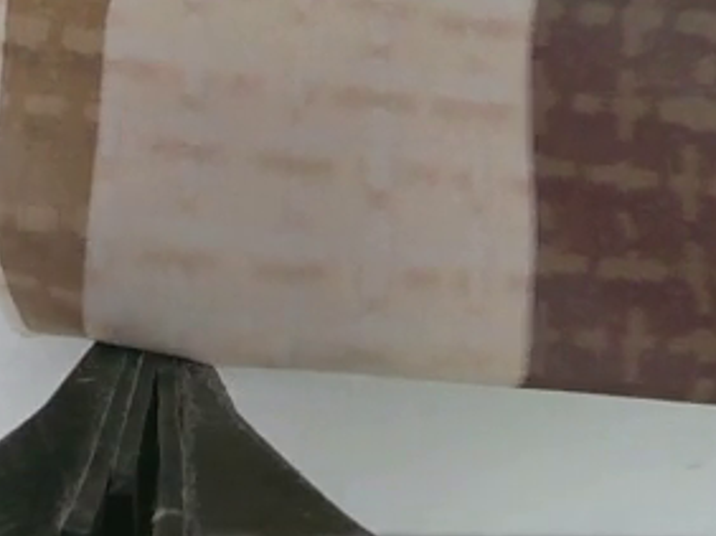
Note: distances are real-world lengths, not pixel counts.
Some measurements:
Compute the norm of the vector from pixel (483, 359) to pixel (328, 166).
Answer: 42 mm
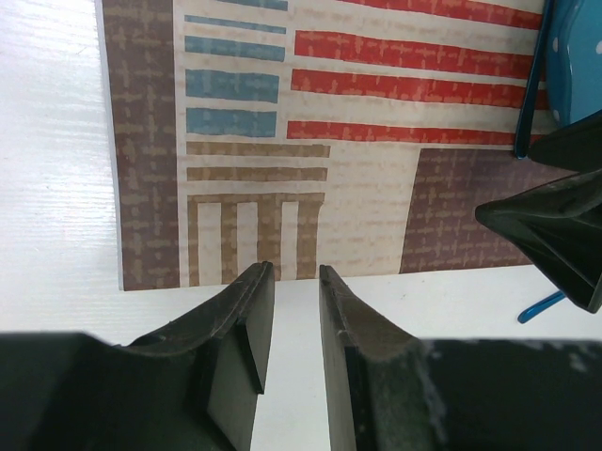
Compute the norm of the vector from pixel (234, 180) to pixel (416, 129).
Answer: 111 mm
